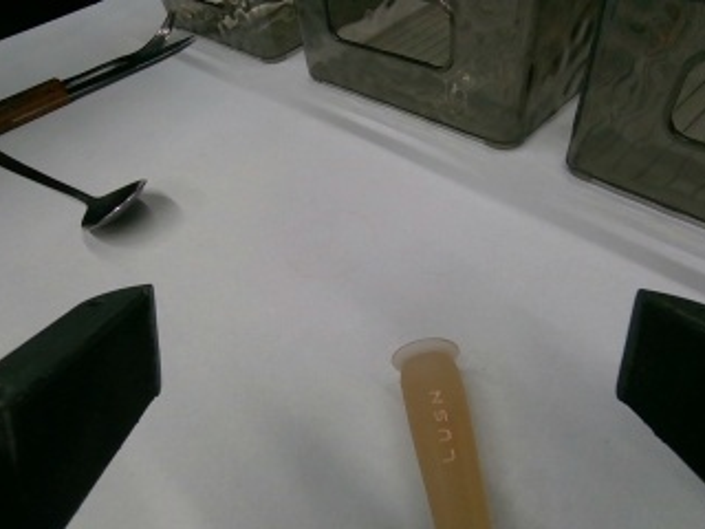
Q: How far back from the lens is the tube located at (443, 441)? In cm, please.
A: roughly 12.6 centimeters
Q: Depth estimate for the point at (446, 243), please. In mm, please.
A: roughly 193 millimeters
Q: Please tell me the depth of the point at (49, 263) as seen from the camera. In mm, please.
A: roughly 222 millimeters
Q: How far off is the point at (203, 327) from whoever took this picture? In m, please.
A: roughly 0.183 meters
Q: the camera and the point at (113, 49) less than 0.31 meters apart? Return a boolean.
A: false
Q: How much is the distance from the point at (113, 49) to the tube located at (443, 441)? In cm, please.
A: roughly 41.5 centimeters
